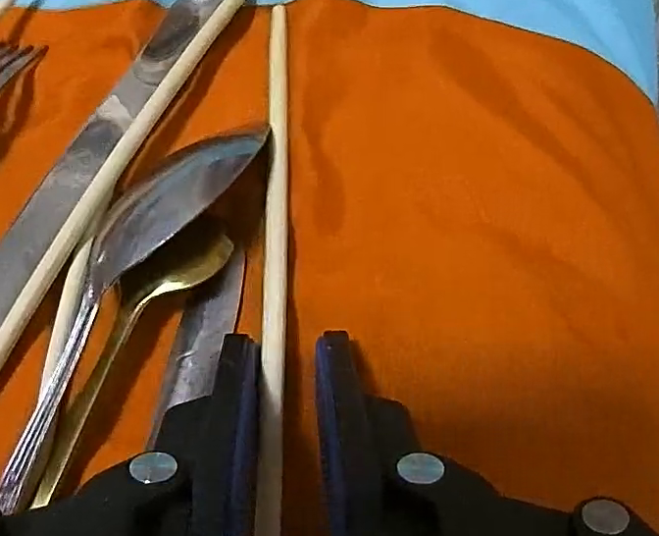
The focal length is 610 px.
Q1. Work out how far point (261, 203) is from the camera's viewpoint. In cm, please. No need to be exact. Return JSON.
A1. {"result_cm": 14}

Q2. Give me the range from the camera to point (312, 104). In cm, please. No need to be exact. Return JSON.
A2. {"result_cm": 15}

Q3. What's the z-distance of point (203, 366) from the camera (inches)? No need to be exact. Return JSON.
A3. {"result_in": 5}

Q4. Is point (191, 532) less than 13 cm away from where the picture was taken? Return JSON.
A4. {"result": true}

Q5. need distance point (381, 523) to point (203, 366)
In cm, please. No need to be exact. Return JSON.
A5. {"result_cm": 6}

